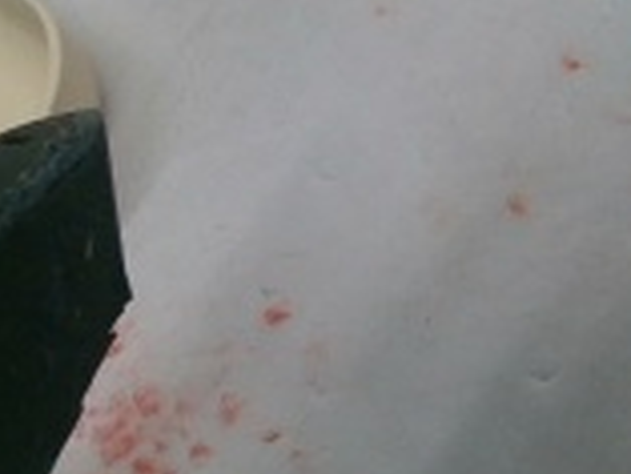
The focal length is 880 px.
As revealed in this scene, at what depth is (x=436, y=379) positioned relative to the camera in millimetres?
138

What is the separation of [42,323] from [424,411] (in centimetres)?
6.6

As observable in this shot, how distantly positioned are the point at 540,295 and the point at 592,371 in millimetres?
15

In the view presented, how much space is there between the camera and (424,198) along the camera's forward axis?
15.3cm

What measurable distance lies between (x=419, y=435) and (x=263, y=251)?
4.6 centimetres

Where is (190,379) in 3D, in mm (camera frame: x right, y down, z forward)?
(-21, 25, 155)

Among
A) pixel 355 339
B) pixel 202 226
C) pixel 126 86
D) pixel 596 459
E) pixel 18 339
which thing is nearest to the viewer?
pixel 18 339

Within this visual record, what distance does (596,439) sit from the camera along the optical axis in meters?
0.125

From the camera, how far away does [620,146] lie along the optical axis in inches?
5.62

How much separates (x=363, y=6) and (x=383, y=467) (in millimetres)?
92

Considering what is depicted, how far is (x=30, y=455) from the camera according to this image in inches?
3.49

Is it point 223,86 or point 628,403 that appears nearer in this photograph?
point 628,403

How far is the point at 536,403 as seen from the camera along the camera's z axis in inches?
5.16

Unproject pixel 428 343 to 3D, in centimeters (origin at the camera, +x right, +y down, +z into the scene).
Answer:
(1.9, 1.7, 14.2)

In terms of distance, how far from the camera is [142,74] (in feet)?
0.627

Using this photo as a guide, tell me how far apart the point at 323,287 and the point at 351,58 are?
0.048m

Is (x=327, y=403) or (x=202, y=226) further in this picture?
(x=202, y=226)

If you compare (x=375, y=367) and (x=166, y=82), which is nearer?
(x=375, y=367)

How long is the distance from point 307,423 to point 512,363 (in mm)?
35

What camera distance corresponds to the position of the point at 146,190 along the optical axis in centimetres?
17.7

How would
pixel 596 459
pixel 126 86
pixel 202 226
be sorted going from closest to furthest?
pixel 596 459 < pixel 202 226 < pixel 126 86

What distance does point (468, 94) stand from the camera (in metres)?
0.158

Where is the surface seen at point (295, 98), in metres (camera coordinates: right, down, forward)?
(-0.004, -0.027, 0.173)
